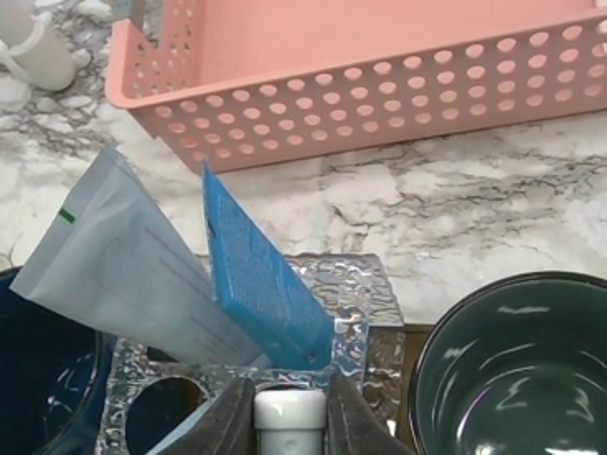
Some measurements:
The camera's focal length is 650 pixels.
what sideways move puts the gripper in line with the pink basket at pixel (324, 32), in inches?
0.4 inches to the right, approximately.
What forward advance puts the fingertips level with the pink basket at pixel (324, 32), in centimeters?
Something like 33.4 centimeters.
